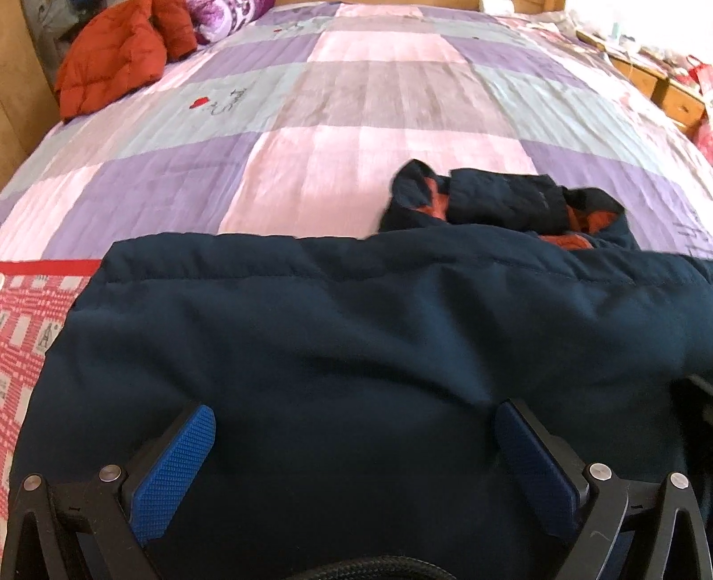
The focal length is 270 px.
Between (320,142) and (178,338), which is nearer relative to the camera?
(178,338)

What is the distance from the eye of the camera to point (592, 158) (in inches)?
9.70

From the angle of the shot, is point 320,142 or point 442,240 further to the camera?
point 320,142

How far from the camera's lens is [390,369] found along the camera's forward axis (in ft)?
0.427

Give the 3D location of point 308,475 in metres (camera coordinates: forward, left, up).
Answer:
(0.109, 0.019, -0.075)

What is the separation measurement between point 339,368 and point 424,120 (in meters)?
0.282

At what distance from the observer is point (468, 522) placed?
92 mm

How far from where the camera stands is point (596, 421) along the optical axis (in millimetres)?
101

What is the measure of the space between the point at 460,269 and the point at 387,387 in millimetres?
69

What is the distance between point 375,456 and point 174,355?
10.7cm

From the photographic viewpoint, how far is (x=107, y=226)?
0.770ft

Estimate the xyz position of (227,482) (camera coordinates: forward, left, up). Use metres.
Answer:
(0.105, 0.055, -0.081)

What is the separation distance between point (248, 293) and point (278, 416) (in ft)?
0.210

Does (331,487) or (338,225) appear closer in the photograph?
(331,487)

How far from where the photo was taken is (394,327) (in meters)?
0.137

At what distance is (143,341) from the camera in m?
0.130

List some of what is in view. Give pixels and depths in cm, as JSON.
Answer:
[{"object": "matt navy quilted cloth jacket", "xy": [356, 321], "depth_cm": 14.2}, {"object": "checked quilt", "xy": [379, 103], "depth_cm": 30.5}]

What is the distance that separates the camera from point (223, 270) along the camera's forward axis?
156mm
